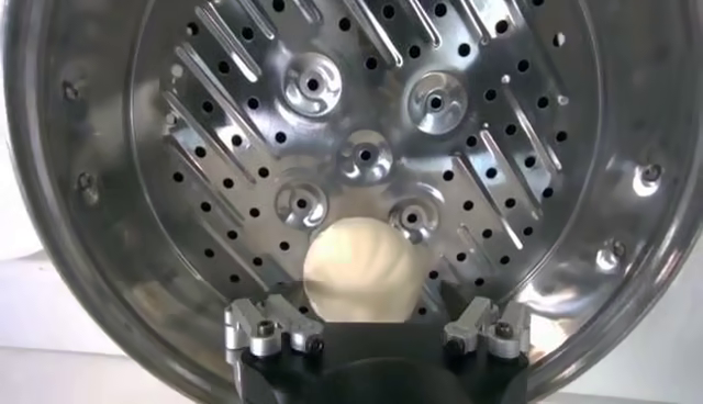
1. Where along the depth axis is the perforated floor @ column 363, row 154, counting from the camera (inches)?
8.7
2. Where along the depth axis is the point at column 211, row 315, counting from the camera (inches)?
9.5
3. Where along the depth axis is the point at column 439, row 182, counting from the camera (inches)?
8.9
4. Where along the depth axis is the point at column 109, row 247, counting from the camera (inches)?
7.5
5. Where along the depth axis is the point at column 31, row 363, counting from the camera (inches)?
16.9
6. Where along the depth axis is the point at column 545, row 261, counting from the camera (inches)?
9.2
